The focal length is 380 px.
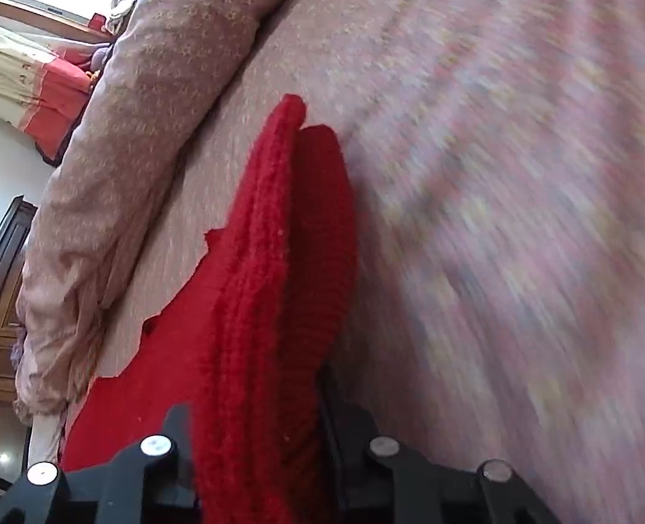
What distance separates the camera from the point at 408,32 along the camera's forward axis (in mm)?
194

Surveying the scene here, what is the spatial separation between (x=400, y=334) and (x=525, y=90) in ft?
0.357

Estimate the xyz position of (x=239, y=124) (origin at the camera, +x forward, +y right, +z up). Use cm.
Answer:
(36.4, -8.1, 14.2)

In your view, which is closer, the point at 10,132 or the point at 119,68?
the point at 119,68

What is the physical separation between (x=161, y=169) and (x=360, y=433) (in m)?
0.454

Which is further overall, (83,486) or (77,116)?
(77,116)

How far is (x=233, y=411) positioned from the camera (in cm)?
8.0

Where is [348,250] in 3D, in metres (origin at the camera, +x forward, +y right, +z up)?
(0.139, 0.010, 0.004)

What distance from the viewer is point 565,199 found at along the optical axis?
10.2cm

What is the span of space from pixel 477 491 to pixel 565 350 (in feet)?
0.155

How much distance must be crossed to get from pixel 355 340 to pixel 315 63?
225 mm

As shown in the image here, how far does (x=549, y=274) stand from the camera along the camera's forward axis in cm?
10.0

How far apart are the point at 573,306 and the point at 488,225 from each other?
0.043 m

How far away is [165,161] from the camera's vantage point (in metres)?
0.447

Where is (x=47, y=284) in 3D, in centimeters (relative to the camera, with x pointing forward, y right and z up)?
(53.7, -47.8, -3.5)

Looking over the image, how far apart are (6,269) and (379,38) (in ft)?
6.592

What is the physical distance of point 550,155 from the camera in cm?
10.9

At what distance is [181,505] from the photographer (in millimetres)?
62

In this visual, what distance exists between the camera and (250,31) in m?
0.386

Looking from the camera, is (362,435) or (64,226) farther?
(64,226)

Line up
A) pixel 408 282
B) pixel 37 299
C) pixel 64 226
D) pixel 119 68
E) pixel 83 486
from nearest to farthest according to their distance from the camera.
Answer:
pixel 83 486 → pixel 408 282 → pixel 119 68 → pixel 64 226 → pixel 37 299

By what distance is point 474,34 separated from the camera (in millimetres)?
151

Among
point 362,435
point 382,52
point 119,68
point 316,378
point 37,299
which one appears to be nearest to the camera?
point 362,435
